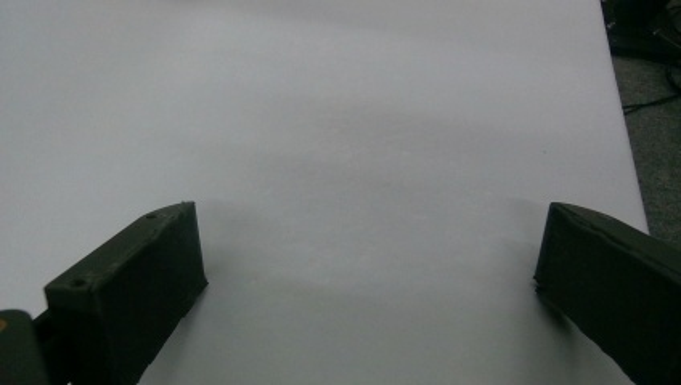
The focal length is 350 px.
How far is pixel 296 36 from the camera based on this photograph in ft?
0.476

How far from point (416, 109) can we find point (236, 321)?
9.5 cm

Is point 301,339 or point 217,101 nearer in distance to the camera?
point 301,339

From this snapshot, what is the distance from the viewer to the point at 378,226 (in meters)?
0.110

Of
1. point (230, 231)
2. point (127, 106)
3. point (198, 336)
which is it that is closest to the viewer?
point (198, 336)

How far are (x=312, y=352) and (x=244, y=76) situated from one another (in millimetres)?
104

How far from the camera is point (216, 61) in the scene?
0.467ft

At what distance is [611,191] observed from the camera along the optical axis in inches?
4.58

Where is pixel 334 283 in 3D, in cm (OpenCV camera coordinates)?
(-0.1, 2.7, 10.3)

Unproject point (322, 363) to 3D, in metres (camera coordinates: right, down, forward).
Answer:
(-0.005, 0.046, 0.093)

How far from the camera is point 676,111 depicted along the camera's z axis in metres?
1.138

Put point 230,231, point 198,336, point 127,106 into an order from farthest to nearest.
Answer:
point 127,106 → point 230,231 → point 198,336

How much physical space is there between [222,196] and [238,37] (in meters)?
0.073

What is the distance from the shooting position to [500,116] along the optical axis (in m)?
0.130

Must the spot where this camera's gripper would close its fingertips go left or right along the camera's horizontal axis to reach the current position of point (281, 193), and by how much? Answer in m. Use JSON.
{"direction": "left", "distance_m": 0.028}

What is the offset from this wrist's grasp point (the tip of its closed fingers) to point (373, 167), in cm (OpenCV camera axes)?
(0.3, -1.5, 0.8)

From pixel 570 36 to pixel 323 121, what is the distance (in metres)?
0.115

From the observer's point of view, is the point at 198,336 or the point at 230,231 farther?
the point at 230,231

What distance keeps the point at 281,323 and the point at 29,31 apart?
0.555 feet

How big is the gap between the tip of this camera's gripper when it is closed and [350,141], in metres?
0.028

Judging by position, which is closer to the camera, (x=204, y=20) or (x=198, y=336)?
(x=198, y=336)

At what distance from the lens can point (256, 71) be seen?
14.0cm

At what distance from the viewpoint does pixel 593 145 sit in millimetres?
125

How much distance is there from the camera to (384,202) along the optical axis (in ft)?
0.375

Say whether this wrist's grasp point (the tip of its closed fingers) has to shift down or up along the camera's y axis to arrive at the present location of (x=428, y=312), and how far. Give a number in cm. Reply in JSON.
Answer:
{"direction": "down", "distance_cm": 2.8}

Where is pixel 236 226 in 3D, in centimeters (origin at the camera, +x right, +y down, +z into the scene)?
(-3.2, 1.1, 11.0)
